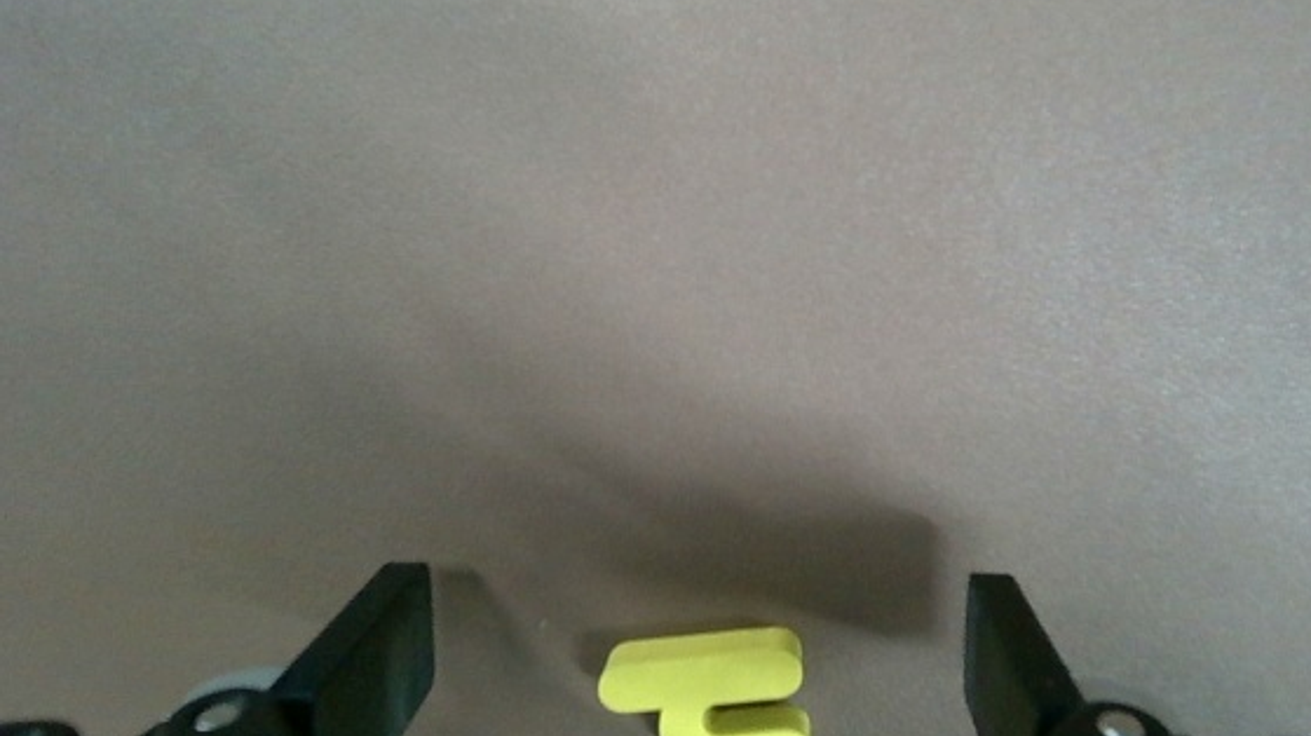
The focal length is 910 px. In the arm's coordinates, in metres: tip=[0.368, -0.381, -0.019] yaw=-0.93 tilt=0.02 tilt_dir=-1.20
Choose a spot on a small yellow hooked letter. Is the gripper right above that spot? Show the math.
Small yellow hooked letter: at (707, 704)
Spot straight below the gripper: (700, 616)
Error right in the image ≈ 0.002 m
Error up in the image ≈ -0.007 m
Image right, in the arm's axes = (cos(yaw), sin(yaw)) = (cos(-0.93), sin(-0.93)) = (0.598, -0.802)
Image up, in the arm's axes = (-sin(yaw), cos(yaw)) = (0.802, 0.598)
Move = error right × image right + error up × image up = 0.002 × (0.598, -0.802) + (-0.007) × (0.802, 0.598) = (-0.004, -0.006) m
Target = tip + move = (0.368, -0.381) + (-0.004, -0.006) = (0.364, -0.387) m
Distance to move = √((-0.004)² + (-0.006)²) = 0.007 m
Lined up (within 0.02 m)? 0.007 < 0.02, so yes
